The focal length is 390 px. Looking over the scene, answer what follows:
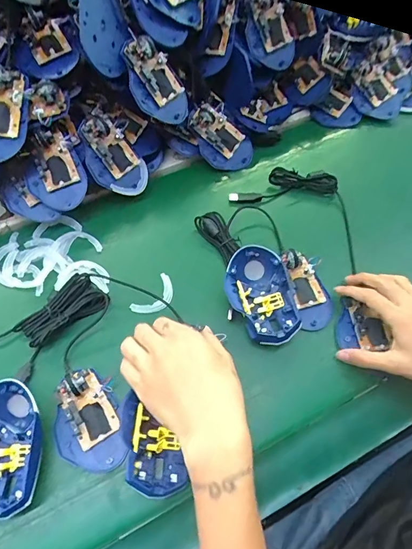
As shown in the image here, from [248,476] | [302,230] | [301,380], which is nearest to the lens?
[248,476]

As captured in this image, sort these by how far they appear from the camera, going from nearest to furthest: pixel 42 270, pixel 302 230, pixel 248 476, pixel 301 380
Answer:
pixel 248 476
pixel 301 380
pixel 42 270
pixel 302 230

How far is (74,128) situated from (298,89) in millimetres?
355

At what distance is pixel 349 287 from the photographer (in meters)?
0.468

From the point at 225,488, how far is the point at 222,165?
0.439 m

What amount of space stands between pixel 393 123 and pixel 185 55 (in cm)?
35.5

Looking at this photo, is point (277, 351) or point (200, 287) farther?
point (200, 287)

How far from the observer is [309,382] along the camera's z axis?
448 millimetres

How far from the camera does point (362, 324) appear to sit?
0.457 metres

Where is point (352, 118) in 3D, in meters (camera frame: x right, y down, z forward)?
(0.244, -0.259, 0.646)

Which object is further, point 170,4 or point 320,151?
point 320,151

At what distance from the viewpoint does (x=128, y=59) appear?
0.474 metres

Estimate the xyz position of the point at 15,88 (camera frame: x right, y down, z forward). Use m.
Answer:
(-0.217, -0.212, 0.443)

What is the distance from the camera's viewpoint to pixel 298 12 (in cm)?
55.7

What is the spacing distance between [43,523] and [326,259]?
50.2cm

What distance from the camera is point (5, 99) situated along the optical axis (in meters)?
0.444

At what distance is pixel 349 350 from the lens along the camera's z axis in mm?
442

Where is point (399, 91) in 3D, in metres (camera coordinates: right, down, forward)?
(0.323, -0.305, 0.651)

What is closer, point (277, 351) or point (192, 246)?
point (277, 351)

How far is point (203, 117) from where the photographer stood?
0.546 m

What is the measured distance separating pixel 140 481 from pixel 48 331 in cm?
18.9

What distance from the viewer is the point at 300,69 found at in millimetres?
635

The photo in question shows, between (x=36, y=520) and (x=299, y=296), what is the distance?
1.204 ft
